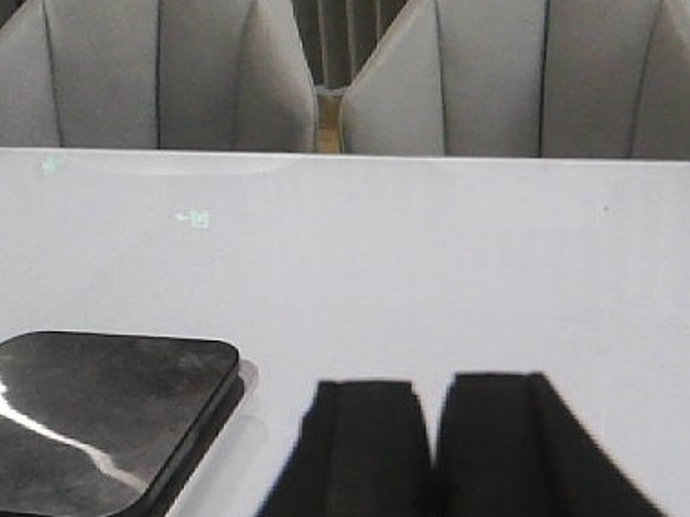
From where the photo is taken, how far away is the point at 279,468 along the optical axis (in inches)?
17.55

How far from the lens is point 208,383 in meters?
0.451

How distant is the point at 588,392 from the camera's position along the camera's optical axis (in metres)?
0.491

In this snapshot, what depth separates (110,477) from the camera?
0.391 meters

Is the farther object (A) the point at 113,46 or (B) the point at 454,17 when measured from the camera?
(A) the point at 113,46

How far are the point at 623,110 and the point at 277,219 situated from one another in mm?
534

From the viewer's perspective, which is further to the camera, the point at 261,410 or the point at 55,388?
the point at 261,410

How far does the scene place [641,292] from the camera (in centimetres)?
59.5

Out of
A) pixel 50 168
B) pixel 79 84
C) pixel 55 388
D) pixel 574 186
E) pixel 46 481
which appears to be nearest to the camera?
pixel 46 481

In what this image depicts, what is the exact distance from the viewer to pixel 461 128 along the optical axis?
1150mm

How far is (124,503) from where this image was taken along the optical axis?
37.5cm

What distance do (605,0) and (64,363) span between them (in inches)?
33.55

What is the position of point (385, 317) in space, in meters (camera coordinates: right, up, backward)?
(0.026, -0.038, -0.584)

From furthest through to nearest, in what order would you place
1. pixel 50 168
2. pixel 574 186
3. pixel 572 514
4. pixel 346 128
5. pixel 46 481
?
pixel 346 128
pixel 50 168
pixel 574 186
pixel 46 481
pixel 572 514

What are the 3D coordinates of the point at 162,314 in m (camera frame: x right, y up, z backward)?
(-0.120, -0.036, -0.611)

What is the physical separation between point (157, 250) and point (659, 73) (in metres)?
0.643

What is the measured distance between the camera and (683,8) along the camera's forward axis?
1032 mm

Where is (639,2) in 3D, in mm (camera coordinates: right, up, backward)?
(361, 313, -1061)

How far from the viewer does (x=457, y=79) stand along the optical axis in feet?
3.747

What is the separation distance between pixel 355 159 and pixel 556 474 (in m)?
0.819

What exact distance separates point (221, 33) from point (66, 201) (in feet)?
1.478

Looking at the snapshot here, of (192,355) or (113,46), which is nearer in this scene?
(192,355)

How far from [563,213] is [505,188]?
0.266 feet
